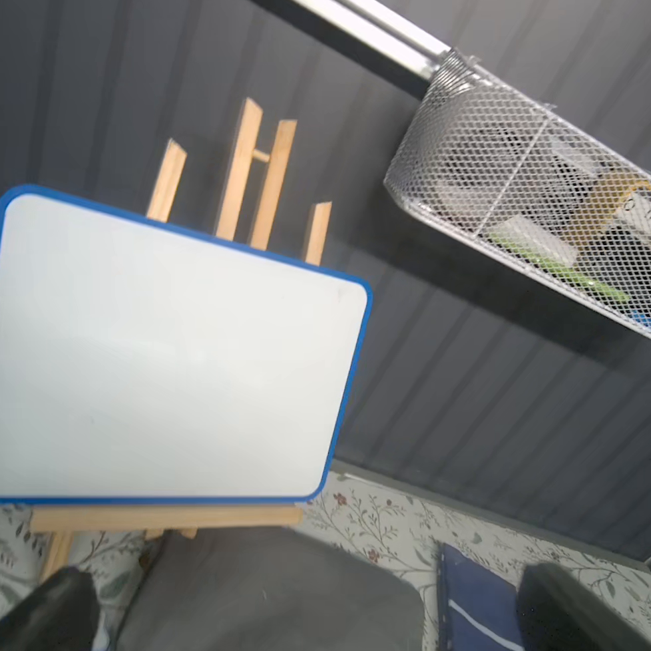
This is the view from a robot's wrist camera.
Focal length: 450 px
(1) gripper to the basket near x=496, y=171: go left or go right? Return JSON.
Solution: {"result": "right"}
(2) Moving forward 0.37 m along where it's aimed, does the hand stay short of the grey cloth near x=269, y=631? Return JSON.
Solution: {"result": false}
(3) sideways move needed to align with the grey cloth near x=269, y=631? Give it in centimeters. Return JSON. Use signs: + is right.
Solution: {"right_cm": -2.6}
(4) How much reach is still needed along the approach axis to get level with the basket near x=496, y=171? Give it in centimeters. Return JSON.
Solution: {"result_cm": 31.1}
